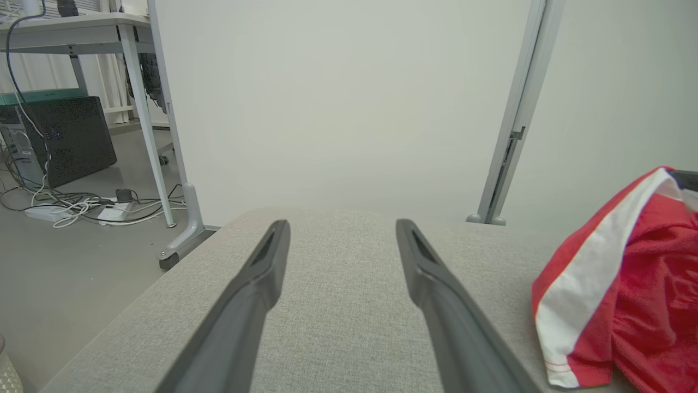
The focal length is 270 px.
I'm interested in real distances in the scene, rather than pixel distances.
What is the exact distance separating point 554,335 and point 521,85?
25.09 inches

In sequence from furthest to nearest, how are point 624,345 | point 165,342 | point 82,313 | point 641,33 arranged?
point 82,313, point 641,33, point 165,342, point 624,345

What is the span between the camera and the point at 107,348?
0.24 metres

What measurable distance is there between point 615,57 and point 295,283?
2.805ft

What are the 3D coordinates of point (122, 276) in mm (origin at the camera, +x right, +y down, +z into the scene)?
(-720, 270, 834)

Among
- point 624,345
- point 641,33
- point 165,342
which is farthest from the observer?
point 641,33

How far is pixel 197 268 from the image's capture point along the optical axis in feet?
1.12

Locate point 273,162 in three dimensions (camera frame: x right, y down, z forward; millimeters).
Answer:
(-233, -89, 834)

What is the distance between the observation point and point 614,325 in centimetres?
20.0

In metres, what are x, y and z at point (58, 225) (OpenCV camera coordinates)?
(-1.226, 0.143, 1.074)

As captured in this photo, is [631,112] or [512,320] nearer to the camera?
[512,320]

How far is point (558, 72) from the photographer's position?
24.88 inches

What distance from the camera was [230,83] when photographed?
75.2 cm

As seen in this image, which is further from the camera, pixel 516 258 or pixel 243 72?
pixel 243 72

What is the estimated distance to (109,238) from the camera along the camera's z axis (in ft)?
3.37

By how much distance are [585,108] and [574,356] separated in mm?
690

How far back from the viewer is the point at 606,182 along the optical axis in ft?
2.31

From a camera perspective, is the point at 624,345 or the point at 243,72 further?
the point at 243,72

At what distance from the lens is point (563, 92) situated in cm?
64.6

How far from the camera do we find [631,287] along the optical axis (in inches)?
7.69

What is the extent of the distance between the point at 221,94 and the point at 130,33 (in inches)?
16.31

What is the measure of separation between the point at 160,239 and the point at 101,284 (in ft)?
0.87

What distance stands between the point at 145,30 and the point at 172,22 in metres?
0.26
